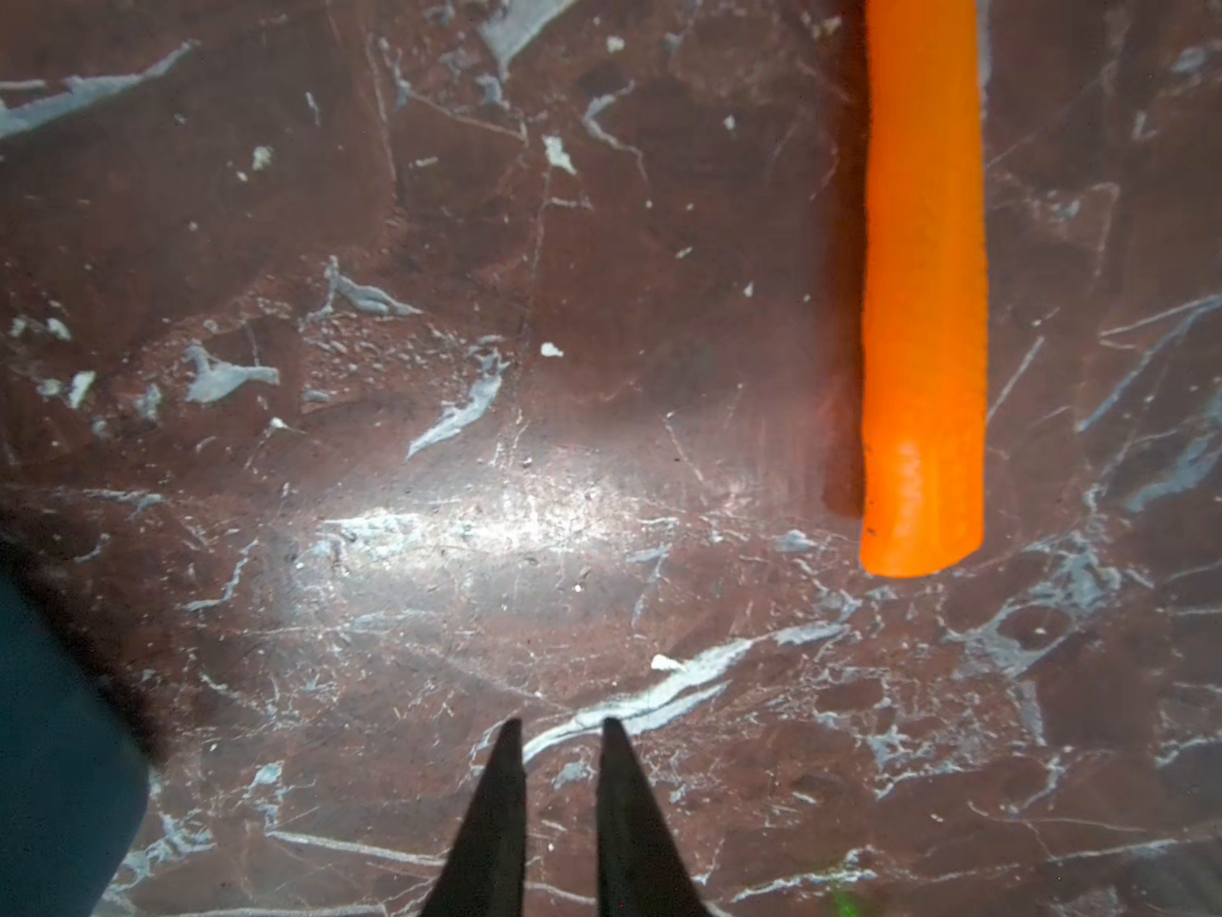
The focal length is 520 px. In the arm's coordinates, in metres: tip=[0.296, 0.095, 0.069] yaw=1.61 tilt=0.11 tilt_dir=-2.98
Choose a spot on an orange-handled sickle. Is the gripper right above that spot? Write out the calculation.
Orange-handled sickle: pixel (925, 310)
Where the gripper would land: (566, 560)
Error right in the picture ≈ 0.075 m
Error up in the picture ≈ 0.069 m
Picture right, in the arm's axes = (cos(yaw), sin(yaw)) = (cos(1.61), sin(1.61)) = (-0.039, 0.999)
Picture up, in the arm's axes = (-sin(yaw), cos(yaw)) = (-0.999, -0.039)
Move = error right · picture right + error up · picture up = 0.075 · (-0.039, 0.999) + 0.069 · (-0.999, -0.039) = (-0.072, 0.072) m
New position = tip + move = (0.296, 0.095) + (-0.072, 0.072) = (0.224, 0.167) m
Length of the move = √((-0.072)² + 0.072²) = 0.102 m
Lined up (within 0.02 m)? 0.102 ≥ 0.02, so no
